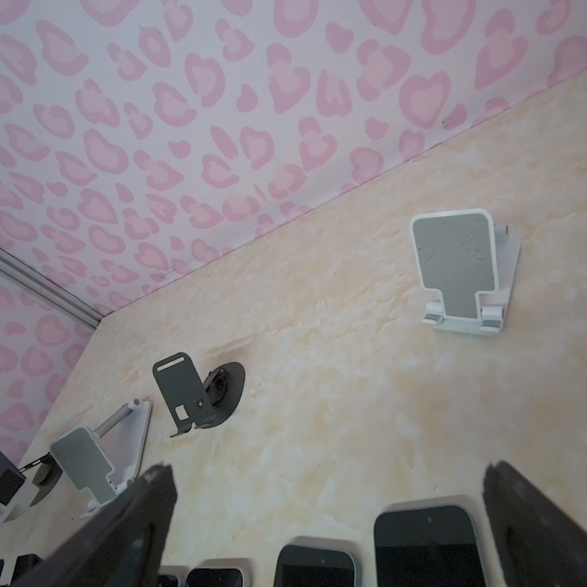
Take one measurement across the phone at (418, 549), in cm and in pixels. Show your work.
True span ≈ 6.8 cm
Edges: (375, 552), (477, 545)
Span in the image = sqrt((477 - 375)^2 + (552 - 545)^2) = 102 px
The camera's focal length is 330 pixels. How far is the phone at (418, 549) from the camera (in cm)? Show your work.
Depth = focal length * true span / span in the image = 330 * 6.8 / 102 = 22.0 cm
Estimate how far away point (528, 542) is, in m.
0.075
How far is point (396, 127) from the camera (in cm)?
51.2
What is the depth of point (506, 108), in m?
0.486
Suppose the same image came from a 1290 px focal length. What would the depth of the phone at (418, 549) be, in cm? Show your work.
Depth = focal length * true span / span in the image = 1290 * 6.8 / 102 = 86.0 cm
